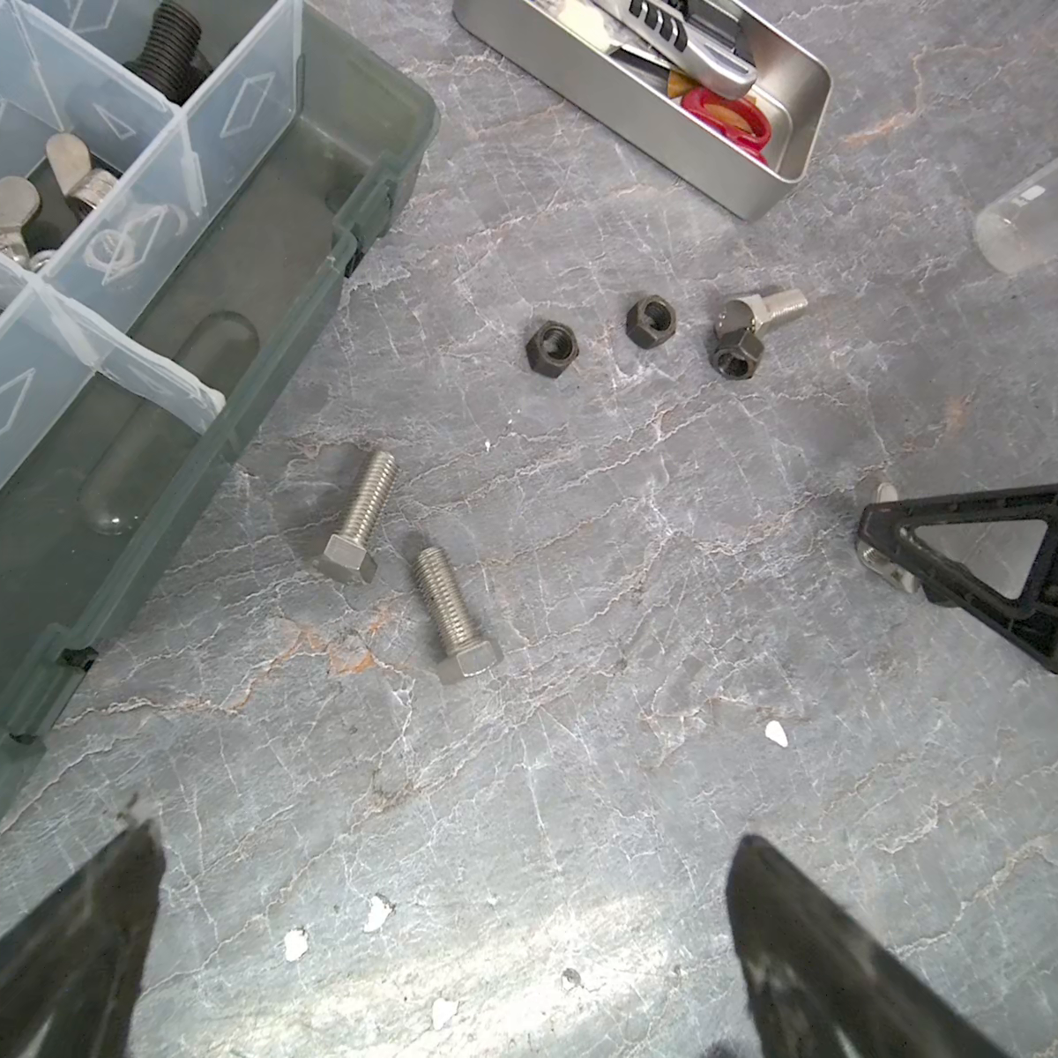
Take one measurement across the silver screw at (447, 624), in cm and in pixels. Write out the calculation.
Actual size ≈ 4.6 cm
Endpoints: (415, 568), (476, 674)
Size in pixels = √((476 − 415)² + (674 − 568)²) = 122 px
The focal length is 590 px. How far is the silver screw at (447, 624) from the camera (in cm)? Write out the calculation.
Distance from the camera = focal length × actual size ÷ size in pixels = 590 × 4.6 ÷ 122 = 22.2 cm
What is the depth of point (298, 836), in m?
0.22
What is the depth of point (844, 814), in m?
0.27
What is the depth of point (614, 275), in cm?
29.9
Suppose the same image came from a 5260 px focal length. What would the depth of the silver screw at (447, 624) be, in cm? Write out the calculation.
Distance from the camera = focal length × actual size ÷ size in pixels = 5260 × 4.6 ÷ 122 = 198.3 cm
